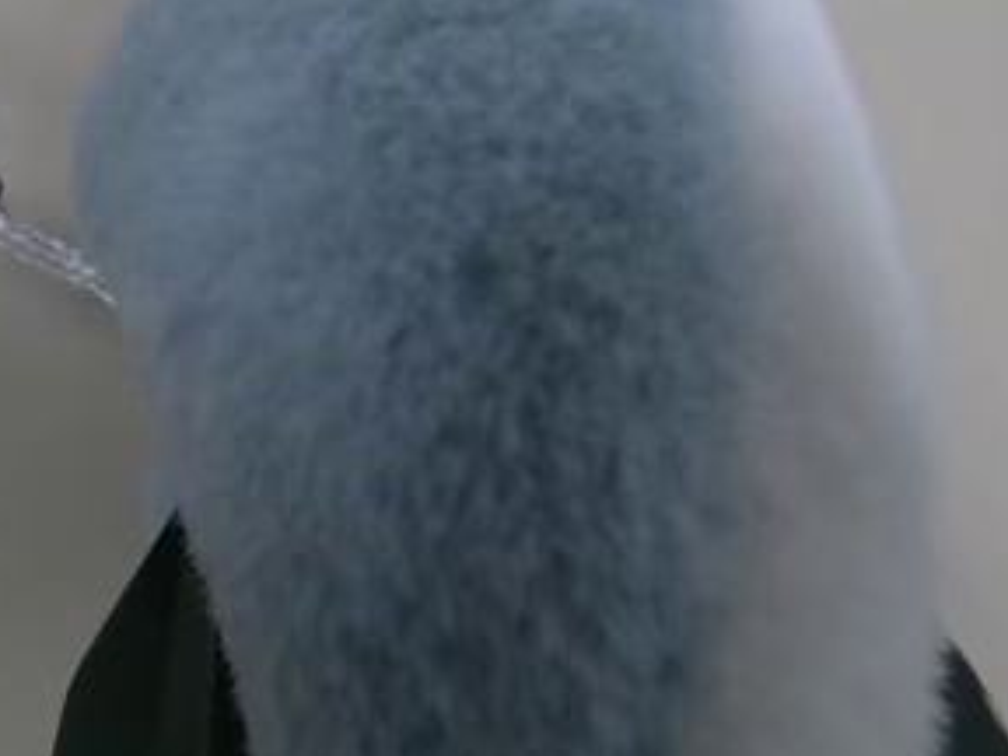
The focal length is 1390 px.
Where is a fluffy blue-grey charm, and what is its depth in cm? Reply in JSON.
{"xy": [523, 418], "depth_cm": 5.9}
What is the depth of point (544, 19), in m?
0.066
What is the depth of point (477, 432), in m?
0.059
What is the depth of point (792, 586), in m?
0.059
